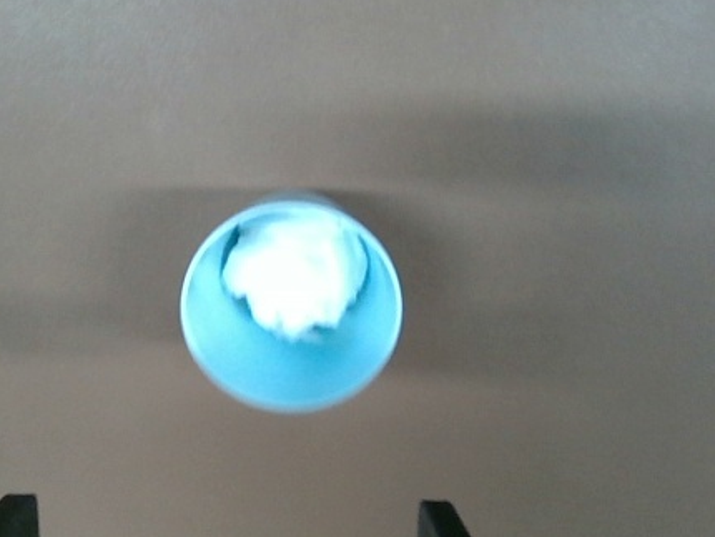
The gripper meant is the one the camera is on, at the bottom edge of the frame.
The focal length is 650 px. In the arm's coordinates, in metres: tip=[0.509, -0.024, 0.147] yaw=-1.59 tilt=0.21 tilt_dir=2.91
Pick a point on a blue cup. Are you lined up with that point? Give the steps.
Blue cup: at (270, 371)
Going straight down, the gripper lands at: (252, 386)
Offset right in the picture ≈ 0.007 m
Offset up in the picture ≈ 0.001 m
Picture right, in the arm's axes = (cos(yaw), sin(yaw)) = (cos(-1.59), sin(-1.59)) = (-0.019, -1.000)
Picture up, in the arm's axes = (-sin(yaw), cos(yaw)) = (1.000, -0.019)
Move = offset right × picture right + offset up × picture up = 0.007 × (-0.019, -1.000) + 0.001 × (1.000, -0.019) = (0.001, -0.007) m
Goal = tip + move = (0.509, -0.024) + (0.001, -0.007) = (0.510, -0.031) m
Distance to move = √(0.001² + (-0.007)²) = 0.007 m
Lined up (within 0.02 m)? 0.007 < 0.02, so yes
